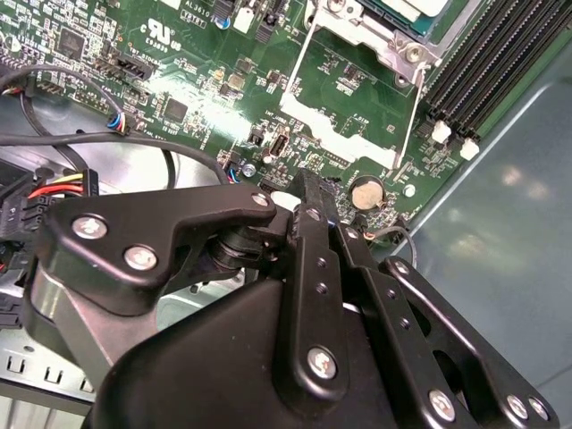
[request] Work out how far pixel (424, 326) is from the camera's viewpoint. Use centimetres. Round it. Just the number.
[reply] 11
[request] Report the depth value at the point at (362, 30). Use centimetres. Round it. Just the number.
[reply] 17
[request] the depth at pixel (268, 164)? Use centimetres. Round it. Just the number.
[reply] 21
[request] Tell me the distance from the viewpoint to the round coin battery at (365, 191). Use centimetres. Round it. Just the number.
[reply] 22
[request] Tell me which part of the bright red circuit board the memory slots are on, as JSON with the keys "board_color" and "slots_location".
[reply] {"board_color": "green, not red", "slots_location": "right end of the board, at the upper right of the photo"}
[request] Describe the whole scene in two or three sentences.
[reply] A black gripper with silver screws reaches over a green circuit board inside a metal computer case. The board holds small chips, a round coin battery, metal levers near the top and a row of dark memory slots at the upper right. Several cables run along the left side.
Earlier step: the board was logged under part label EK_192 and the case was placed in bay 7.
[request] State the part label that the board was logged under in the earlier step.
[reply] The board was logged under part label EK_192.
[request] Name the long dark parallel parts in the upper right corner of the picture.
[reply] They are memory slots on the circuit board.
